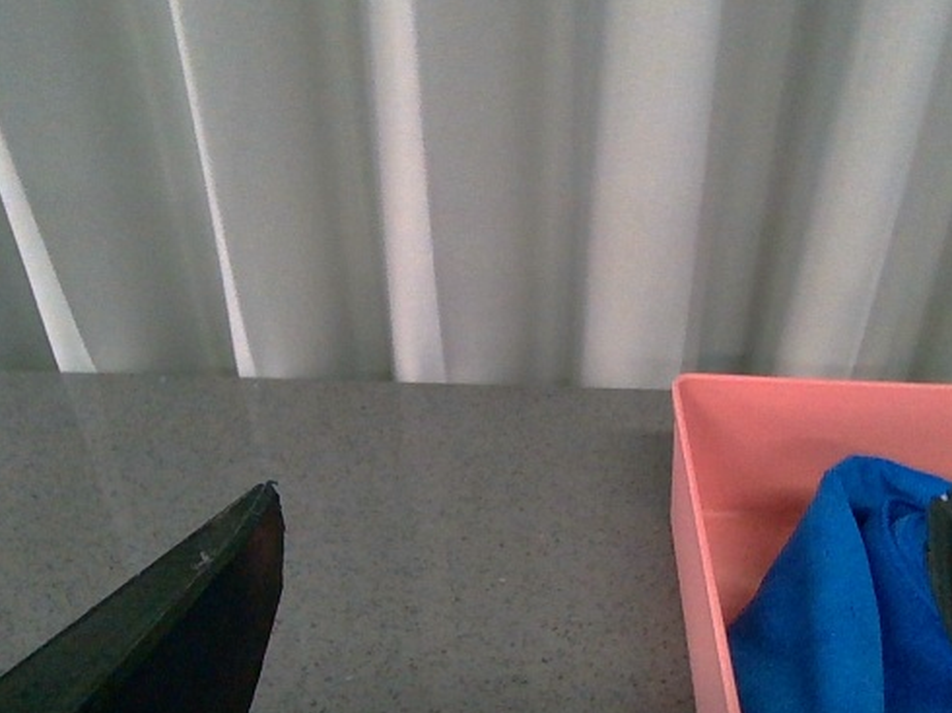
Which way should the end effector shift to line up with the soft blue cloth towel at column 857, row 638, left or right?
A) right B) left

A) right

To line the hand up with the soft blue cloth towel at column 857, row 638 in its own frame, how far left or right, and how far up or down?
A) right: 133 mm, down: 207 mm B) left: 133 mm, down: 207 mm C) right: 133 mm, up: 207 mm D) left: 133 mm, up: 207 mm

A) right: 133 mm, down: 207 mm

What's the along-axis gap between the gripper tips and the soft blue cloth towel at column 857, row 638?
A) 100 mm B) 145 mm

B) 145 mm

